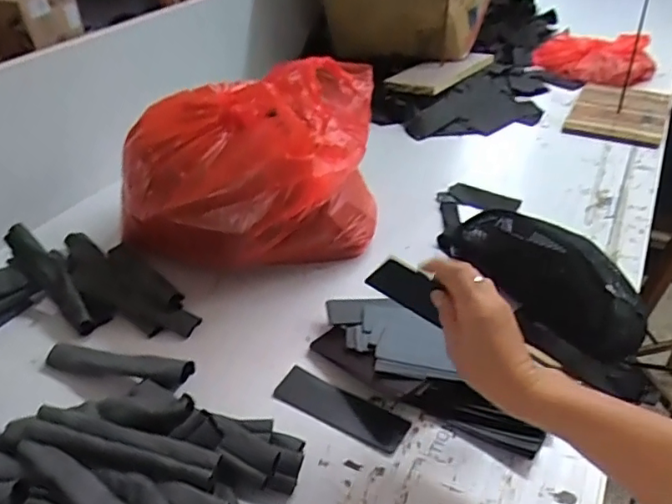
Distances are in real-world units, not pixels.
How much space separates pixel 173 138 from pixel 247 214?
0.456 feet

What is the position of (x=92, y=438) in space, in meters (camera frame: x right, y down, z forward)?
(-0.221, 0.169, 0.515)

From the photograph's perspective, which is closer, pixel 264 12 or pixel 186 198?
pixel 186 198

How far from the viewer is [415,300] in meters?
0.56

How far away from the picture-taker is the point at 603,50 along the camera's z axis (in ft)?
4.64

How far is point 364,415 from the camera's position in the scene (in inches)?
24.11

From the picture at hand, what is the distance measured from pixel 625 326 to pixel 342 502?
396mm

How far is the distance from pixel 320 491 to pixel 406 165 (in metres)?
0.81

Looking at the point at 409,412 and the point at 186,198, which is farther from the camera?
the point at 186,198

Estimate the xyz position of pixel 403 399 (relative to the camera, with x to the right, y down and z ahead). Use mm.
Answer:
(72, 157, 604)

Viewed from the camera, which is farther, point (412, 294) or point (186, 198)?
point (186, 198)

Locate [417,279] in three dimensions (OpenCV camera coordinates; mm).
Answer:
(78, 26, 538)

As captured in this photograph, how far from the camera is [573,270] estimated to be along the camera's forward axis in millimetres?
747

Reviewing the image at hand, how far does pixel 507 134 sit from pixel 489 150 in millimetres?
57

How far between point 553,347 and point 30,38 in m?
2.25

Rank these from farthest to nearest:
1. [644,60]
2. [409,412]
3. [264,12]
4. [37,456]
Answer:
[644,60] > [264,12] > [409,412] > [37,456]

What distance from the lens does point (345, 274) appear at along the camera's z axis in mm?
820

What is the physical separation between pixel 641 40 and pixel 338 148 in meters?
1.13

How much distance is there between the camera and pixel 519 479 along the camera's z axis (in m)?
0.55

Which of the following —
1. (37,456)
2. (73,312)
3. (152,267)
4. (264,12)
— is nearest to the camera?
(37,456)

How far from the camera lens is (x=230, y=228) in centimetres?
68.7

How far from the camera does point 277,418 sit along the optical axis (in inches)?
24.07

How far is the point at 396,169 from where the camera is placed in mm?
1248
